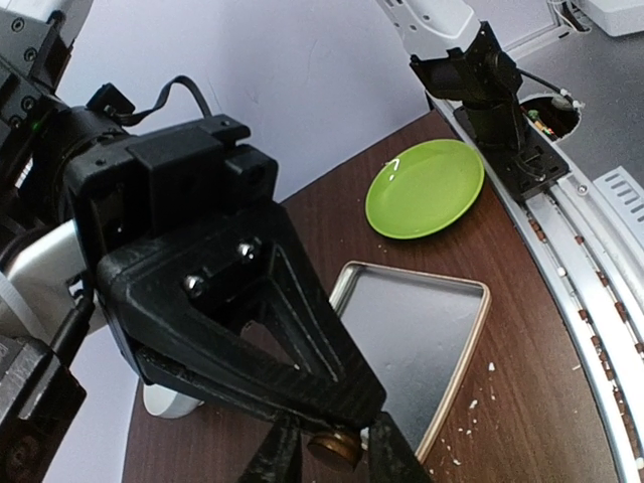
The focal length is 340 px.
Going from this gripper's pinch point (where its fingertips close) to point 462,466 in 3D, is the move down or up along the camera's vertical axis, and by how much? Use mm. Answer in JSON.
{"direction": "down", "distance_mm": 108}

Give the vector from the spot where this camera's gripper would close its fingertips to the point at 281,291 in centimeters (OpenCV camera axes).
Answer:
(-1.7, -4.0, 1.5)

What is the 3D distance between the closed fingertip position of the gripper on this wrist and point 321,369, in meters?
0.019

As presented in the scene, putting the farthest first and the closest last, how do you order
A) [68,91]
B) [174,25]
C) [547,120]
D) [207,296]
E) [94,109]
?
1. [68,91]
2. [174,25]
3. [547,120]
4. [94,109]
5. [207,296]

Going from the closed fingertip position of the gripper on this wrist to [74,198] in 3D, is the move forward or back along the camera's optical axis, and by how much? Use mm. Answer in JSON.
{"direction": "back", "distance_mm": 19}

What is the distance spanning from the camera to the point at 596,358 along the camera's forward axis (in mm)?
188

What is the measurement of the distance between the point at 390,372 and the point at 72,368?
60.0 centimetres

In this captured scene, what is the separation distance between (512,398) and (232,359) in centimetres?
22.5

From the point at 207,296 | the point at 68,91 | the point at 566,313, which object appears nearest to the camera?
the point at 207,296

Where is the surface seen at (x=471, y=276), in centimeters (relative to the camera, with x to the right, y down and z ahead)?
(13.0, 2.3, 29.6)

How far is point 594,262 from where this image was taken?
0.747ft

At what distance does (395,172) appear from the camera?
1.402 ft

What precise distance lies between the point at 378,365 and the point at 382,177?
24.0cm

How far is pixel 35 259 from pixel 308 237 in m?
0.413

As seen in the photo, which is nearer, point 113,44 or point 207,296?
point 207,296

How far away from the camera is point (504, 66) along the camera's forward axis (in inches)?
9.72

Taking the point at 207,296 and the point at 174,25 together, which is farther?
the point at 174,25

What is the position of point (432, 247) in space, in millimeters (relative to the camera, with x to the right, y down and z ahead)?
(105, -5, 343)

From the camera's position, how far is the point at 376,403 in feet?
0.301

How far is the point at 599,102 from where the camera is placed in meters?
0.286

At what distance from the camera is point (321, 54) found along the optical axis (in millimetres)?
464

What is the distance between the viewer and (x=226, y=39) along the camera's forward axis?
435 millimetres

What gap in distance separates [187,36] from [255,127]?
197 millimetres

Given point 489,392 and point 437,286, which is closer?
point 489,392

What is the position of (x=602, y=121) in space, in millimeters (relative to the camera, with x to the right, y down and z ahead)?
(299, -144, 273)

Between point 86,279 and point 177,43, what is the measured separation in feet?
1.643

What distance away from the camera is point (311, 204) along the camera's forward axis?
528 millimetres
